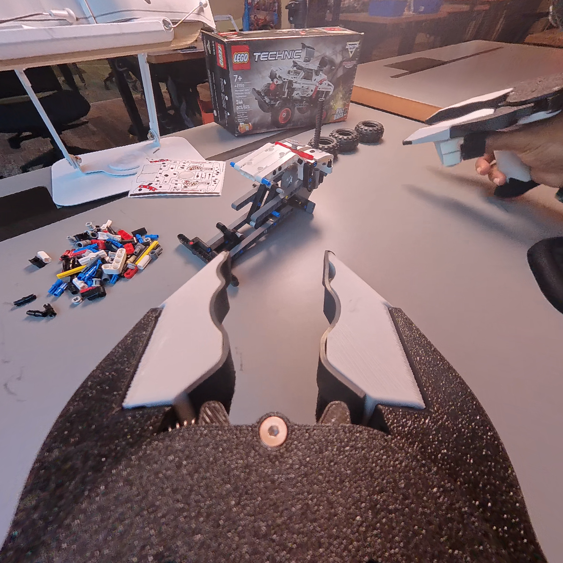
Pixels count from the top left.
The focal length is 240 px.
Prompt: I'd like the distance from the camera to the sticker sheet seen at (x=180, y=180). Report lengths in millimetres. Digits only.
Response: 368

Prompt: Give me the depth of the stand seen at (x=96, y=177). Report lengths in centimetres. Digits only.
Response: 37.4

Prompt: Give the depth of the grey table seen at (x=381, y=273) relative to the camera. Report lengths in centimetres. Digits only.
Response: 26.1

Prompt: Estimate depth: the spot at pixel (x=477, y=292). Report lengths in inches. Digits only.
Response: 9.7

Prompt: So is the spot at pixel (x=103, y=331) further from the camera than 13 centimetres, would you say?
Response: Yes

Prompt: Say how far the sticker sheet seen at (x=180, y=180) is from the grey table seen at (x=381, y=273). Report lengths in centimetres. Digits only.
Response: 32.1

